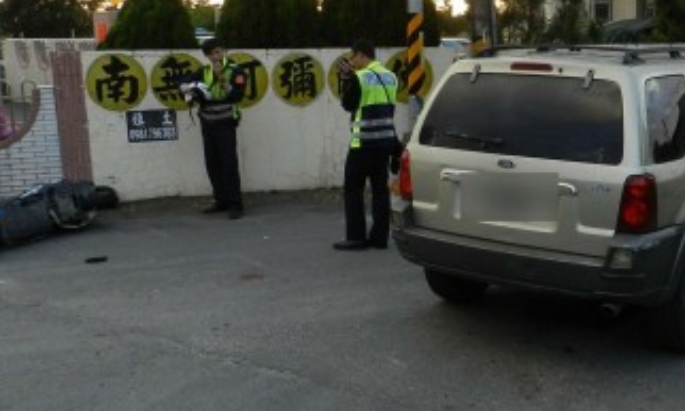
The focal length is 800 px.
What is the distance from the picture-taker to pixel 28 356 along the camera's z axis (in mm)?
4863

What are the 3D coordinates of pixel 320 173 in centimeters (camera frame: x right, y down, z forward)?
(-24, -38, 942)

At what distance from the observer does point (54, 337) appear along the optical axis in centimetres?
515

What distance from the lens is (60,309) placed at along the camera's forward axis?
18.5 ft

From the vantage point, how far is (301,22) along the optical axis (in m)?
9.97

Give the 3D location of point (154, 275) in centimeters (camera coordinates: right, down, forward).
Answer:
(-139, 52, 635)

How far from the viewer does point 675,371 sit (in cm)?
419

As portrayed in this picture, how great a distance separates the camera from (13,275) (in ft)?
21.4

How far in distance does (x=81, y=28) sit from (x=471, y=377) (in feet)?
151

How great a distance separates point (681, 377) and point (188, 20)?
305 inches

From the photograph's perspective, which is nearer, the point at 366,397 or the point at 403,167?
the point at 366,397

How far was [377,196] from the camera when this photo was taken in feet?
22.5

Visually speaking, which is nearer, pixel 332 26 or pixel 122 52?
pixel 122 52

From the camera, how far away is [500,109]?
14.5 feet

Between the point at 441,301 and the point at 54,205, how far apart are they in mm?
3949

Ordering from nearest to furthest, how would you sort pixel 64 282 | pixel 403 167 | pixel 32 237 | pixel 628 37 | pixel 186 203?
pixel 403 167 < pixel 64 282 < pixel 32 237 < pixel 186 203 < pixel 628 37

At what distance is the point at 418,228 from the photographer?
4712mm

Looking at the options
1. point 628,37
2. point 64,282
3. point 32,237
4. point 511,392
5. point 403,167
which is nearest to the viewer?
point 511,392

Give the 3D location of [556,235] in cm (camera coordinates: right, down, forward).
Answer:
(113, 16, 412)

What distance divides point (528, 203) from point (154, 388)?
84.6 inches

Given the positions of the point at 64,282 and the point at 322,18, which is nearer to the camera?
the point at 64,282

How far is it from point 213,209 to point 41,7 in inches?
1639

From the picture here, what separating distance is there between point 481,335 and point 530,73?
1.60 m
